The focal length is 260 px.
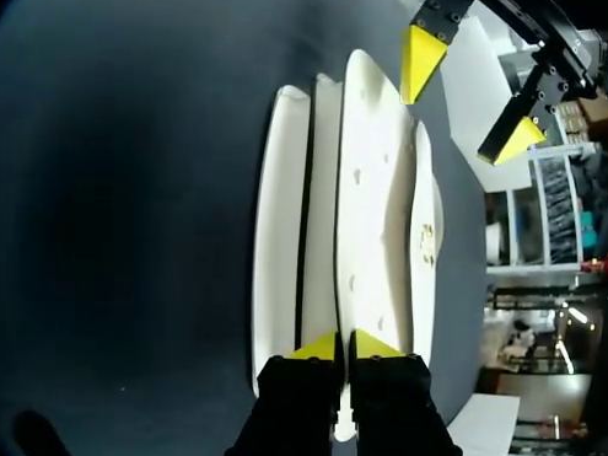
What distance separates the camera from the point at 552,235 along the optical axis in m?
1.55

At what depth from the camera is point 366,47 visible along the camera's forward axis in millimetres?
242

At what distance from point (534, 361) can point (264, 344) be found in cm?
418.2

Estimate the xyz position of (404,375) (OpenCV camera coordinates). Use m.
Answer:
(0.029, 0.045, 0.065)

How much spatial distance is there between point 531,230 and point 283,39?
2.71 meters

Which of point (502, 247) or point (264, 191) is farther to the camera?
point (502, 247)

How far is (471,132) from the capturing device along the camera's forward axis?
38.2cm

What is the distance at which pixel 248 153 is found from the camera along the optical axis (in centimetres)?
14.1

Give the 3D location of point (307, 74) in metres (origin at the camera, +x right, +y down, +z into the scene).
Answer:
(-0.001, -0.118, 0.177)

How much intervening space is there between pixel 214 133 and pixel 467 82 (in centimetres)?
50.9

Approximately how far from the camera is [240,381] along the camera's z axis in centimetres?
12.3

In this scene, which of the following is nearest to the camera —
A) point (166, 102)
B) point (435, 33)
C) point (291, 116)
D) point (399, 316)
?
point (435, 33)

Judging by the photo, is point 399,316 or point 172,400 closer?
point 172,400

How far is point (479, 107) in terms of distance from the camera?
36.1cm

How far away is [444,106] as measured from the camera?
0.41 meters

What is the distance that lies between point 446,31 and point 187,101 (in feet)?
0.44

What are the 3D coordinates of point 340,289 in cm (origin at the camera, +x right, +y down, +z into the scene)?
(1.4, 2.4, 10.1)

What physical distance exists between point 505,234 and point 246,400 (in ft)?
8.86

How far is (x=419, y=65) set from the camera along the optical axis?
97mm

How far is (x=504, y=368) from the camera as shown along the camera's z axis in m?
2.64

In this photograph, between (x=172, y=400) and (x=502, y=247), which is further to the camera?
(x=502, y=247)

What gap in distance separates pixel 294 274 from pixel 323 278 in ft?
0.09

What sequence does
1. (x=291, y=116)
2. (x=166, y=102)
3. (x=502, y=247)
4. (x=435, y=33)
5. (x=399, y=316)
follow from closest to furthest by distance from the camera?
(x=435, y=33), (x=166, y=102), (x=399, y=316), (x=291, y=116), (x=502, y=247)
